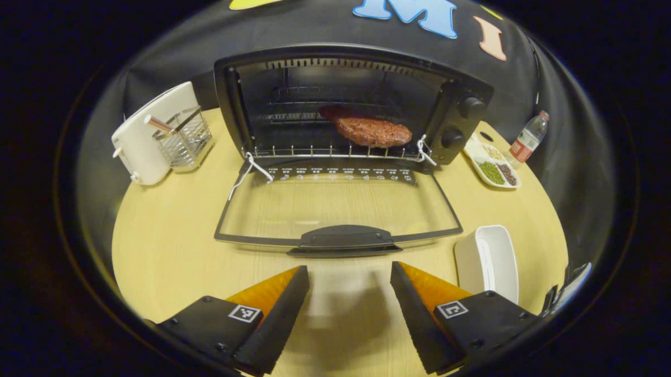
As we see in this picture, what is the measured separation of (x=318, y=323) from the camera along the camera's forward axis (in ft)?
0.447

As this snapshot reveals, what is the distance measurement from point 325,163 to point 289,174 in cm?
5.6

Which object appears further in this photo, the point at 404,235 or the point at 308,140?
the point at 308,140

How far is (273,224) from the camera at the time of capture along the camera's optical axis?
0.211 metres

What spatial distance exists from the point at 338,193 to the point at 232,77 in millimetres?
223

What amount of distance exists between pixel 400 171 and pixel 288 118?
0.730 ft

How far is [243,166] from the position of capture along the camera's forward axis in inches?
8.84

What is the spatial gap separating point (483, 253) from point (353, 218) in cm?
20.4

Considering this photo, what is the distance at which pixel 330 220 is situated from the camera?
0.720 ft

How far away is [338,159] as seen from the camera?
263 mm

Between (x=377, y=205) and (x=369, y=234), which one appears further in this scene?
(x=377, y=205)

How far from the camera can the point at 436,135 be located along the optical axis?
0.716 feet

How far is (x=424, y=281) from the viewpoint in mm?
100

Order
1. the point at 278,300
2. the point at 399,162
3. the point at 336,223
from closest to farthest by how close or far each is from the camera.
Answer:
1. the point at 278,300
2. the point at 336,223
3. the point at 399,162

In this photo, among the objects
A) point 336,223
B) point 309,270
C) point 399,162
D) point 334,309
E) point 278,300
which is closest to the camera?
point 278,300

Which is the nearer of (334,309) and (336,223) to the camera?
(334,309)

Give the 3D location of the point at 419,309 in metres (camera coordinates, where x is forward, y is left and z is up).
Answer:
(0.068, -0.045, -0.075)

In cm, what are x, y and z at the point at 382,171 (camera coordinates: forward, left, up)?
(27.4, -7.4, 3.0)

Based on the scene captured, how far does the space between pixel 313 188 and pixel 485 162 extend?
1.241 feet

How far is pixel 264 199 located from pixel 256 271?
11.0 cm

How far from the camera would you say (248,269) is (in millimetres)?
173

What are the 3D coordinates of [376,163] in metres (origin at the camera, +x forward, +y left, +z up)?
(0.266, -0.063, 0.044)

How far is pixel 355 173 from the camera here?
272 mm
